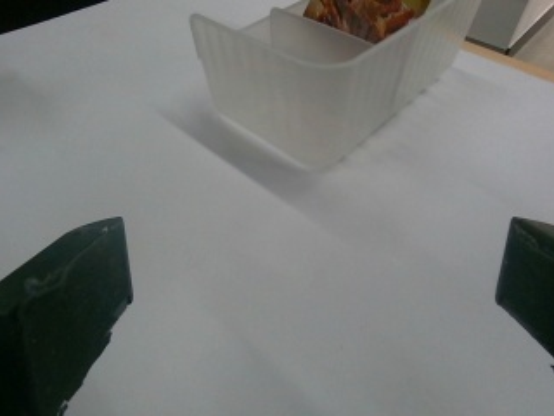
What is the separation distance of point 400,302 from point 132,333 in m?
0.15

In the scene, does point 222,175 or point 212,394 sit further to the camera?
point 222,175

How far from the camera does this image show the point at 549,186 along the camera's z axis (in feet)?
0.90

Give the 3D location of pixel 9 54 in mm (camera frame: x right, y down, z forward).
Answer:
(-292, -168, 410)

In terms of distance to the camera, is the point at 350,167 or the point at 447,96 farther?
the point at 447,96

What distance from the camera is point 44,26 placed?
0.45 meters

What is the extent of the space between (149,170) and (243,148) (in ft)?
0.25

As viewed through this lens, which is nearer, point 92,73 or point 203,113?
point 203,113

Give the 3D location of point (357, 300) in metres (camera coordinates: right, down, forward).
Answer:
(0.047, 0.054, 0.220)

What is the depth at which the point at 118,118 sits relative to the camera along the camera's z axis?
13.21 inches

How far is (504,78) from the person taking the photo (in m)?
0.36

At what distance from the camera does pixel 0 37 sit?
435 millimetres

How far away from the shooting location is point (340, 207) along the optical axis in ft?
0.87

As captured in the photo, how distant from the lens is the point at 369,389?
19.0 cm

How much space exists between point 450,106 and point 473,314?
0.652 feet

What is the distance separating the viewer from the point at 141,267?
23.7 cm

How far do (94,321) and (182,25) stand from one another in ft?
1.49

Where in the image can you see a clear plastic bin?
(321, 87)
